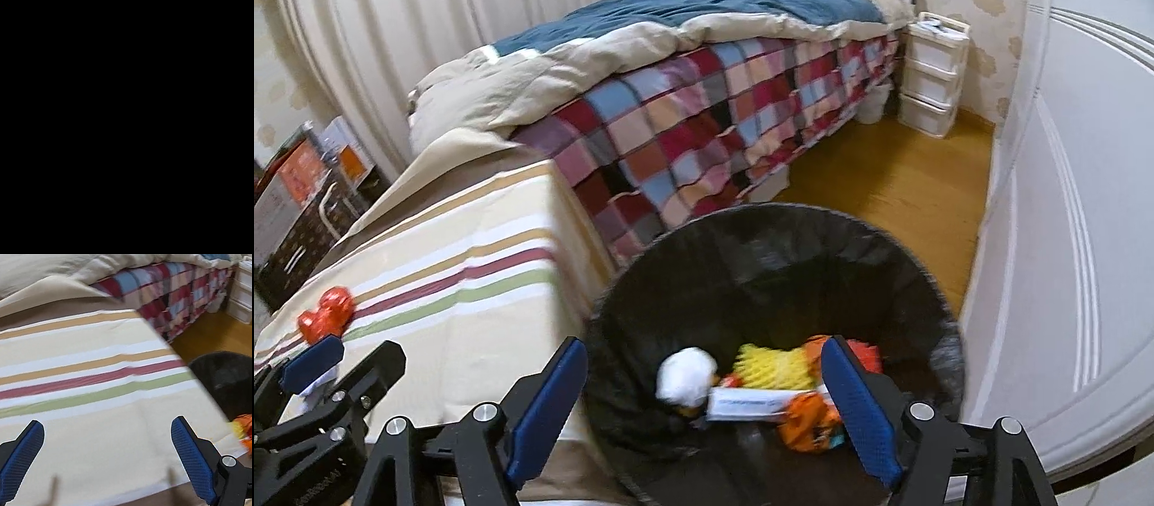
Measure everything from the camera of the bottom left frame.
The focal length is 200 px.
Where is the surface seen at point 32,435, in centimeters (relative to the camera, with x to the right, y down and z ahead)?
(-4.8, 2.9, 9.2)

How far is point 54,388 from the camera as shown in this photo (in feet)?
0.60

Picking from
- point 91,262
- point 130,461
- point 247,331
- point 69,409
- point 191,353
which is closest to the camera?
point 130,461

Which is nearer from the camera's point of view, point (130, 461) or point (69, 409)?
point (130, 461)

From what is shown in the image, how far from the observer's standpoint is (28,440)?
8.8cm

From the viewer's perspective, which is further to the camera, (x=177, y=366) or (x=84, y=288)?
(x=84, y=288)

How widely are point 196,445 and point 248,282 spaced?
179.6 centimetres

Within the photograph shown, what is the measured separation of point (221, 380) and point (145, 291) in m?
0.33

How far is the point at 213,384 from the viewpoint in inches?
13.82

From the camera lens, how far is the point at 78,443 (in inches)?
5.82

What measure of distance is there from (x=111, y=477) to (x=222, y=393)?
301 millimetres

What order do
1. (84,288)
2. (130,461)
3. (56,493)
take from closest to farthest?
(56,493) < (130,461) < (84,288)

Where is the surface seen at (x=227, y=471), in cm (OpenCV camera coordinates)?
(4.3, 3.8, 6.8)

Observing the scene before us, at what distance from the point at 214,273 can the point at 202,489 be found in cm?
126.6

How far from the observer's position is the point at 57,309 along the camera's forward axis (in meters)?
0.27

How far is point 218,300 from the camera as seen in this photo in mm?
1463

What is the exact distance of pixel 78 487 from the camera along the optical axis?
0.12 meters

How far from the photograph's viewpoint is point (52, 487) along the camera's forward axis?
0.12m

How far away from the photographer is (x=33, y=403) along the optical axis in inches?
6.65

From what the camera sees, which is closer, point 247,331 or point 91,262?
point 91,262

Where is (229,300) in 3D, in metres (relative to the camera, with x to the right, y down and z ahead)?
(0.948, -0.696, 1.512)

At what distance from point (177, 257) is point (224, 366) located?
441 millimetres

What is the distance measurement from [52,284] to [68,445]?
0.23 m
